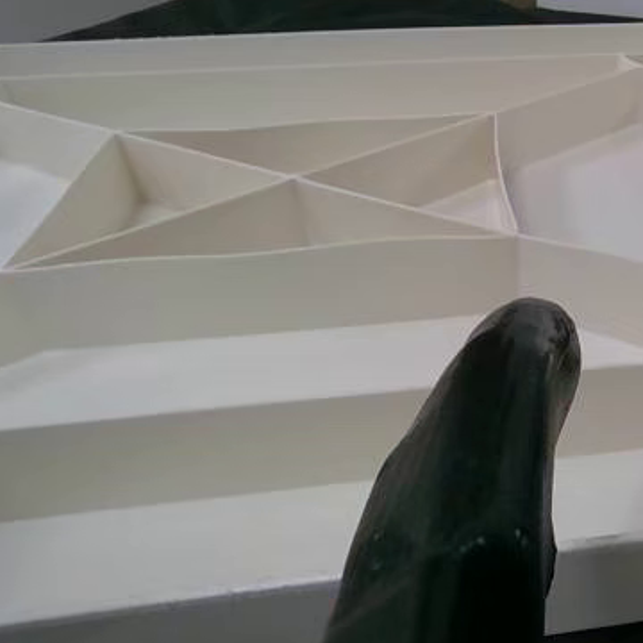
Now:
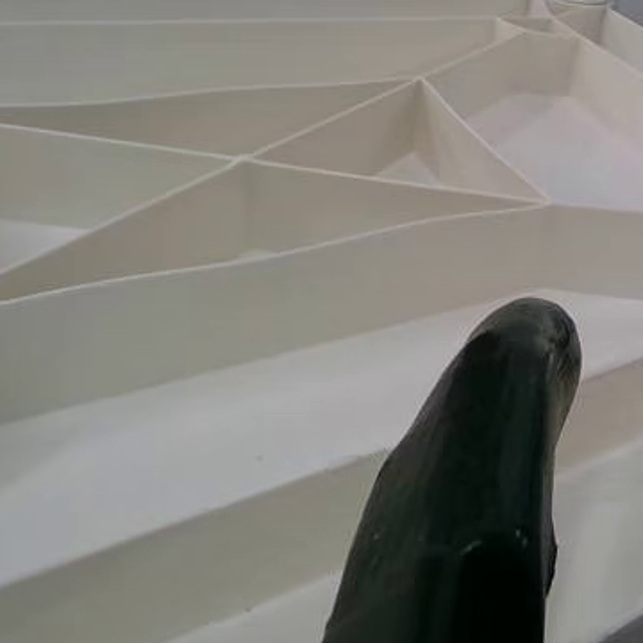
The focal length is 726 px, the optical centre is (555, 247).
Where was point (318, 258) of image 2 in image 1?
[428, 293]
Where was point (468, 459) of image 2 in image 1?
on the gripper
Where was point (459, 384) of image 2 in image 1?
on the gripper
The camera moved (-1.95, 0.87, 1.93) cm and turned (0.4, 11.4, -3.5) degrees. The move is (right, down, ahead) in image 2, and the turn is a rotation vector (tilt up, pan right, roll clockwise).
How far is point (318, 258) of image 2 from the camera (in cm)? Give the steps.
Same point in image 1: (428, 293)
Lens distortion: small
Without the rotation = (428, 293) rotated by (-0.4, -11.4, 3.5) degrees = (269, 288)
Shift in x = 269 - 318 = -49 px
Pixels from centre = 269 - 555 = -286 px
Depth = (focal length * move right - pixels from centre * move ahead) / shift = (726 * (-1.95) - (-286) * 1.93) / (-49) = (-1415.7 - (-551.98)) / (-49) = -863.72 / (-49) = 17.6 cm
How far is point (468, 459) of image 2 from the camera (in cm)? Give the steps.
Same point in image 1: it moves with the camera, so can't triangulate
Depth: about 6.3 cm
